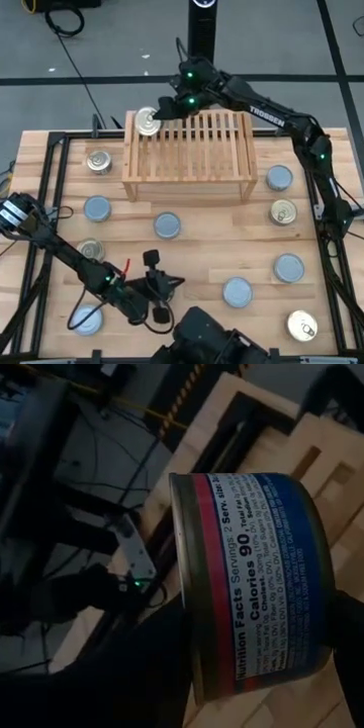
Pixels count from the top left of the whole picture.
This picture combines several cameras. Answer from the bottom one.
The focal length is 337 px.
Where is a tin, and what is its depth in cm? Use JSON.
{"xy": [249, 584], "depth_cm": 8.9}
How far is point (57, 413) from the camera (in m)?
0.845
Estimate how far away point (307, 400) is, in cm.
38.1
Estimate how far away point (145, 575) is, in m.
0.554
